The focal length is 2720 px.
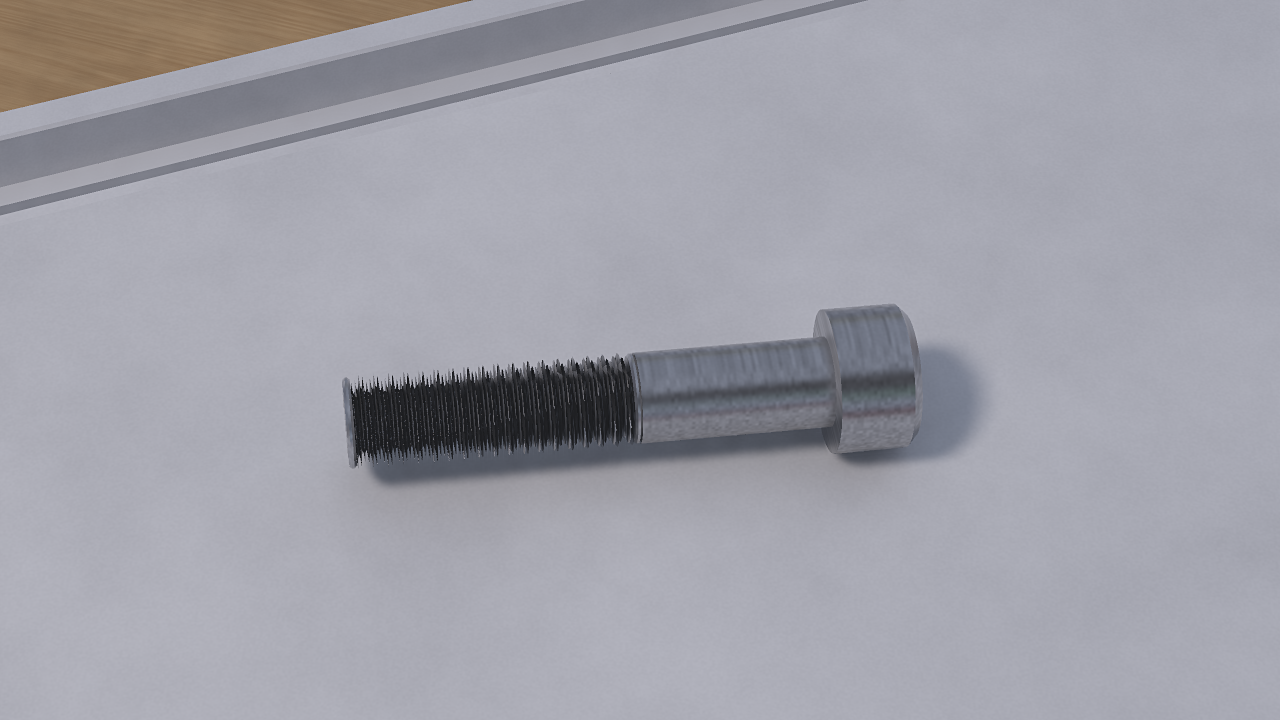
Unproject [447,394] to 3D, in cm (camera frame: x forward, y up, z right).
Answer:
(56.6, -0.7, -4.0)

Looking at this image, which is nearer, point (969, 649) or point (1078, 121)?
point (969, 649)

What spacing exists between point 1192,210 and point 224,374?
0.23 metres

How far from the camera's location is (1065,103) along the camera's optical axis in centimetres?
66.4

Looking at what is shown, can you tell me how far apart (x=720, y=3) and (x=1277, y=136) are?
0.905ft

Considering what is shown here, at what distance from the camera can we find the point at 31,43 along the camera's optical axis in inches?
108.34

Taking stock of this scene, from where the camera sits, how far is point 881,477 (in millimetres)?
583

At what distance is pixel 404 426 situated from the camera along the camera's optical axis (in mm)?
563

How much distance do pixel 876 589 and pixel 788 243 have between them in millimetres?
100

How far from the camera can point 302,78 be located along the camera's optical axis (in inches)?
33.36

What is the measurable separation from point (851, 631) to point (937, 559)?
0.03 m

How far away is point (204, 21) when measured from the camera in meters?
2.78

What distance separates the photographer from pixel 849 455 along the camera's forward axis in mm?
587

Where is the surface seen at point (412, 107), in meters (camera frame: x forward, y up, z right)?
(0.863, 0.080, -0.072)

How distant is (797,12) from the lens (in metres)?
0.90

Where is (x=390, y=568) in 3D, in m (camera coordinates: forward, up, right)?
(0.563, -0.043, -0.052)

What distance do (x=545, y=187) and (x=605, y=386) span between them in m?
0.08

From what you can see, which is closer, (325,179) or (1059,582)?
(1059,582)

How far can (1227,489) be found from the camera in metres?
0.58

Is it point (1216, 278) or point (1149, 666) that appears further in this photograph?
point (1216, 278)

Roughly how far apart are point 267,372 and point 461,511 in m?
0.06
